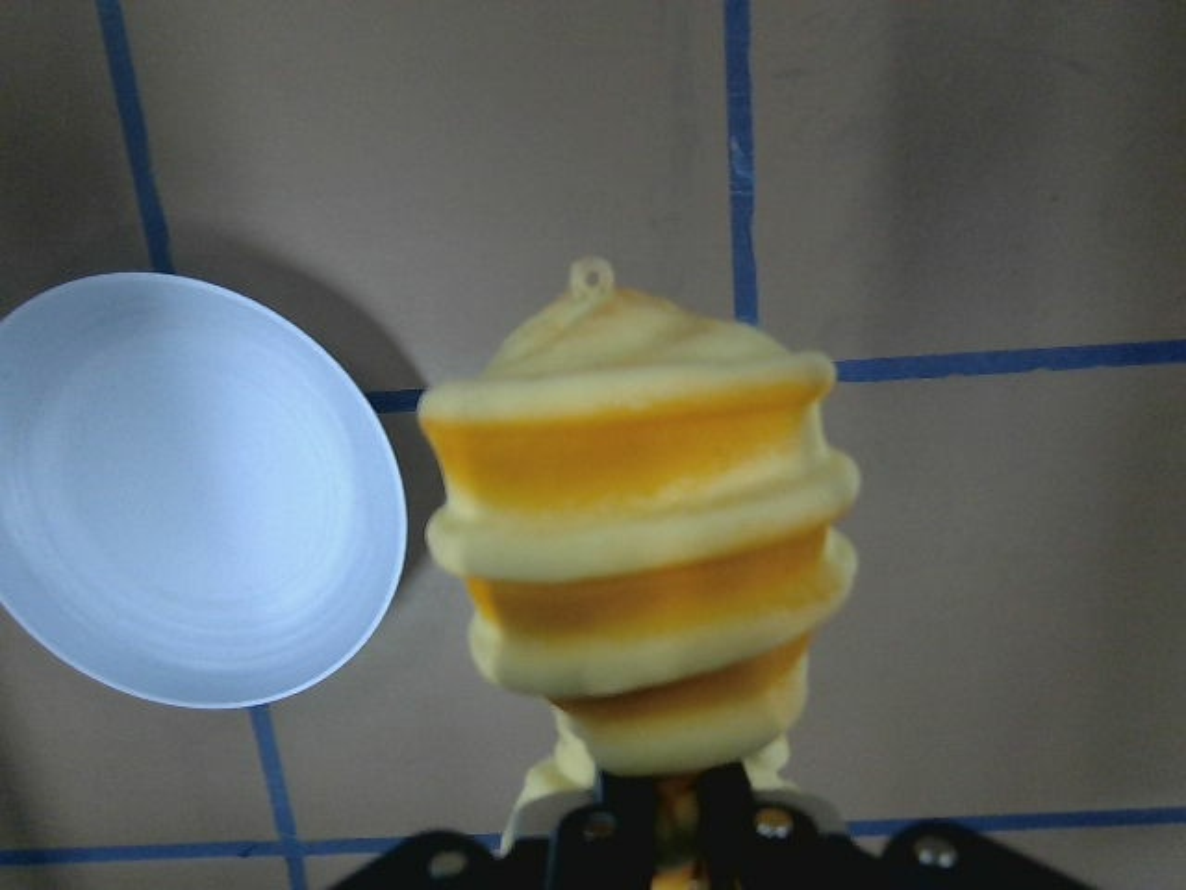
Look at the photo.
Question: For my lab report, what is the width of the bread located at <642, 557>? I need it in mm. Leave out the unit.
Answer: 55

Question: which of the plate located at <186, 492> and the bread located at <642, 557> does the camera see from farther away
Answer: plate

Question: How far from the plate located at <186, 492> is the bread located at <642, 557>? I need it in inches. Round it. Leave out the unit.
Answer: 14

